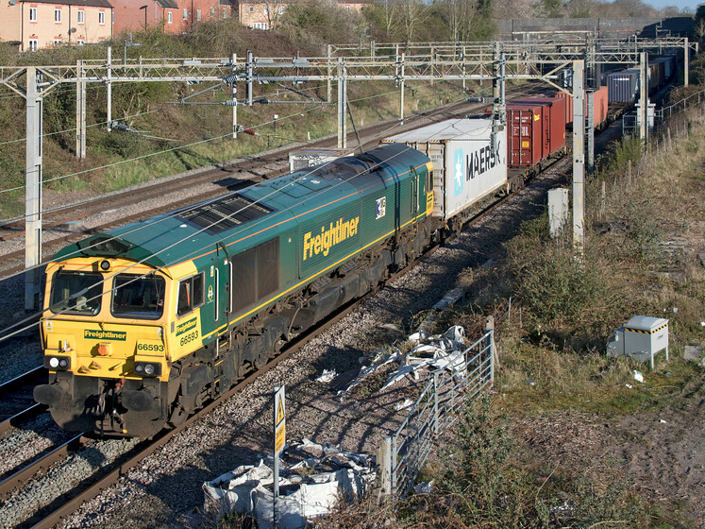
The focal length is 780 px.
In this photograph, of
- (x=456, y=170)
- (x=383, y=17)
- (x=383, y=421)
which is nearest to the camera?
(x=383, y=421)

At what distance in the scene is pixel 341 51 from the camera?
2749 inches

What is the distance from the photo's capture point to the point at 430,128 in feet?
83.6

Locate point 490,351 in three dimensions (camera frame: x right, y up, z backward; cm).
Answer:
(220, -139, -1237)

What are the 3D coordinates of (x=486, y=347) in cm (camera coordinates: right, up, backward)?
(211, -130, -1224)

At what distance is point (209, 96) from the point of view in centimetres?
4904

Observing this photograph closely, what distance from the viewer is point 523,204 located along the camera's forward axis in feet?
92.6

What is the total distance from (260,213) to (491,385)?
4.86 metres

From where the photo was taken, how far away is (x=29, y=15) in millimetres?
52951

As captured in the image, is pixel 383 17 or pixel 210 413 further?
pixel 383 17

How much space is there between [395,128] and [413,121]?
4.69m

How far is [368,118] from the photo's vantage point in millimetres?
54906

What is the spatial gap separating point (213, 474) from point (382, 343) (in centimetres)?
590

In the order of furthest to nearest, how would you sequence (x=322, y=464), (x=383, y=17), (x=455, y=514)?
(x=383, y=17) > (x=322, y=464) > (x=455, y=514)

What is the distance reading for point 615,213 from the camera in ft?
71.2

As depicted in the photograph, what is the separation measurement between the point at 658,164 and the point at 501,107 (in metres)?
9.45

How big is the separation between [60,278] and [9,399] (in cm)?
339

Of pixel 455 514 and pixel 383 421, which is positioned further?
pixel 383 421

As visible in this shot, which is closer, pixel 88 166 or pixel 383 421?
pixel 383 421

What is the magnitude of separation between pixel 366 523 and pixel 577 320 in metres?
8.35

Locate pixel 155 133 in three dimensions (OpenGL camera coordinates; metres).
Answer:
(-10.39, 6.89, -40.91)

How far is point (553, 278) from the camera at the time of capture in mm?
14670

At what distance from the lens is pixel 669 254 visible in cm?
1931
